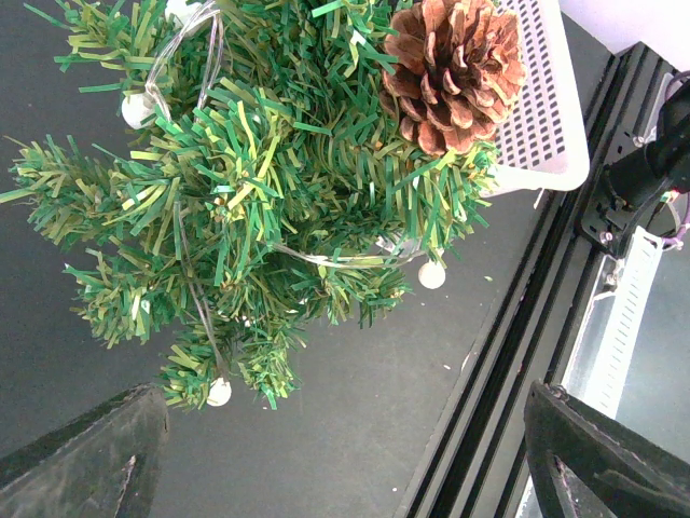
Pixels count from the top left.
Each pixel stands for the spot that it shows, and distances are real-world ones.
Prompt: How far is the spot at [362, 277] from the spot at [215, 141]?
Response: 7.8 centimeters

Prompt: Estimate how far from the lens the spot at [362, 277] is.
Response: 17.1 centimeters

Prompt: I want to know how far the spot at [468, 435] is from the camera.
Response: 38.8 centimeters

Prompt: In this picture, how far from the camera is the spot at [454, 84]?
Response: 11.2 centimeters

Prompt: Is the spot at [215, 141] or is the spot at [391, 468] the farther one from the camera?
Response: the spot at [391, 468]

Prompt: Please tell me the depth of the spot at [373, 101] as seen from the camera.
Response: 12.6 centimeters

Prompt: How far away does the spot at [381, 237] sit from the point where this was shot?
Response: 18.0 centimeters

